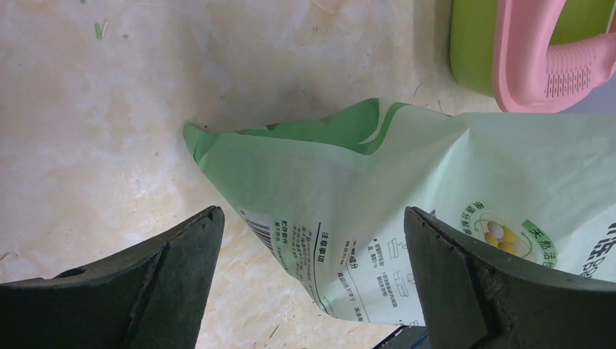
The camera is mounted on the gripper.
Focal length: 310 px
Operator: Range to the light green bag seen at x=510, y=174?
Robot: I'd estimate 6.6 inches.
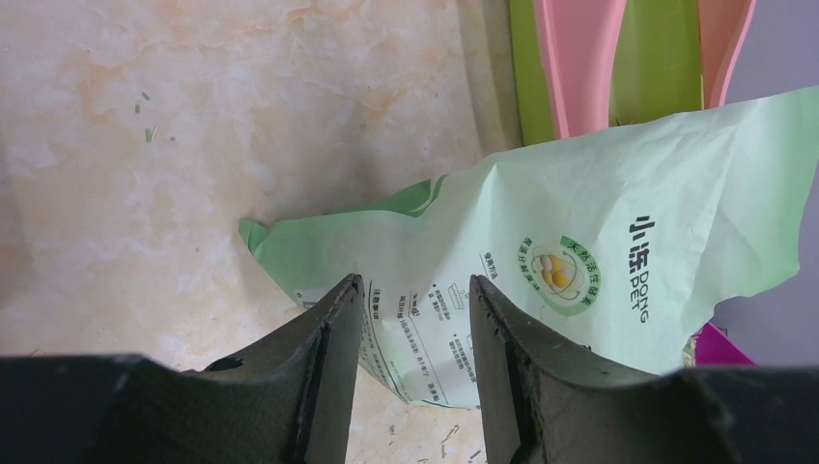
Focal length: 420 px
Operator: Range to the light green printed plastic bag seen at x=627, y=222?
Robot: I'd estimate 8.0 inches.
